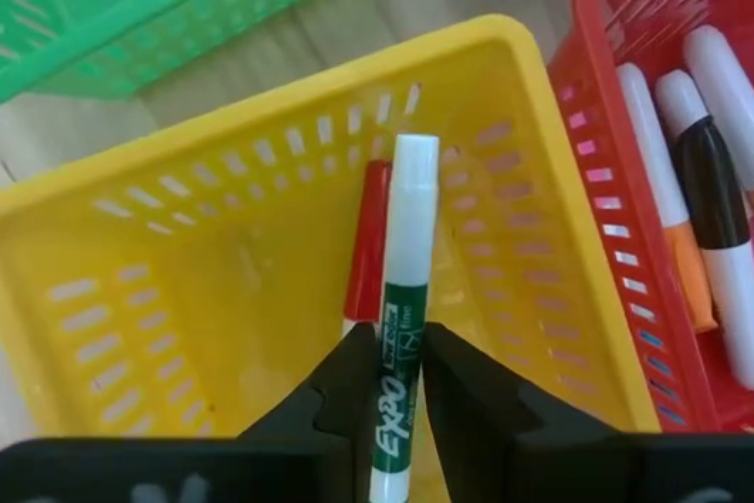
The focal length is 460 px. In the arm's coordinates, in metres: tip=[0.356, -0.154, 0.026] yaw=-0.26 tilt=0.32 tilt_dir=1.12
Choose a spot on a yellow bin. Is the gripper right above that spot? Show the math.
Yellow bin: at (182, 284)
Spot straight below the gripper: (398, 337)
Gap right in the picture ~ -0.060 m
Gap up in the picture ~ 0.009 m
Picture right, in the arm's axes = (cos(yaw), sin(yaw)) = (cos(-0.26), sin(-0.26)) = (0.966, -0.257)
Picture up, in the arm's axes = (-sin(yaw), cos(yaw)) = (0.257, 0.966)
Move = gap right * picture right + gap up * picture up = -0.060 * (0.966, -0.257) + 0.009 * (0.257, 0.966) = (-0.056, 0.024) m
Target = tip + move = (0.356, -0.154) + (-0.056, 0.024) = (0.300, -0.130) m
Length of the move = sqrt((-0.056)**2 + 0.024**2) = 0.061 m
Lined up (within 0.02 m)? 0.061 >= 0.02, so no
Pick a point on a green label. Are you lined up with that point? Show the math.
Green label: at (398, 284)
Spot straight below the gripper: (398, 337)
Gap right in the picture ~ -0.003 m
Gap up in the picture ~ 0.014 m
Picture right, in the arm's axes = (cos(yaw), sin(yaw)) = (cos(-0.26), sin(-0.26)) = (0.966, -0.257)
Picture up, in the arm's axes = (-sin(yaw), cos(yaw)) = (0.257, 0.966)
Move = gap right * picture right + gap up * picture up = -0.003 * (0.966, -0.257) + 0.014 * (0.257, 0.966) = (0.001, 0.014) m
Target = tip + move = (0.356, -0.154) + (0.001, 0.014) = (0.357, -0.140) m
Length of the move = sqrt(0.001**2 + 0.014**2) = 0.014 m
Lined up (within 0.02 m)? 0.014 < 0.02, so yes
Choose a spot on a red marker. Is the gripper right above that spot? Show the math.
Red marker: at (367, 243)
Spot straight below the gripper: (398, 337)
Gap right in the picture ~ -0.006 m
Gap up in the picture ~ 0.021 m
Picture right, in the arm's axes = (cos(yaw), sin(yaw)) = (cos(-0.26), sin(-0.26)) = (0.966, -0.257)
Picture up, in the arm's axes = (-sin(yaw), cos(yaw)) = (0.257, 0.966)
Move = gap right * picture right + gap up * picture up = -0.006 * (0.966, -0.257) + 0.021 * (0.257, 0.966) = (0.000, 0.022) m
Target = tip + move = (0.356, -0.154) + (0.000, 0.022) = (0.356, -0.132) m
Length of the move = sqrt(0.000**2 + 0.022**2) = 0.022 m
Lined up (within 0.02 m)? 0.022 >= 0.02, so no
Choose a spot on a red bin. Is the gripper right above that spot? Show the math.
Red bin: at (626, 235)
Spot straight below the gripper: (398, 337)
Gap right in the picture ~ 0.048 m
Gap up in the picture ~ 0.024 m
Picture right, in the arm's axes = (cos(yaw), sin(yaw)) = (cos(-0.26), sin(-0.26)) = (0.966, -0.257)
Picture up, in the arm's axes = (-sin(yaw), cos(yaw)) = (0.257, 0.966)
Move = gap right * picture right + gap up * picture up = 0.048 * (0.966, -0.257) + 0.024 * (0.257, 0.966) = (0.053, 0.011) m
Target = tip + move = (0.356, -0.154) + (0.053, 0.011) = (0.409, -0.143) m
Length of the move = sqrt(0.053**2 + 0.011**2) = 0.054 m
Lined up (within 0.02 m)? 0.054 >= 0.02, so no
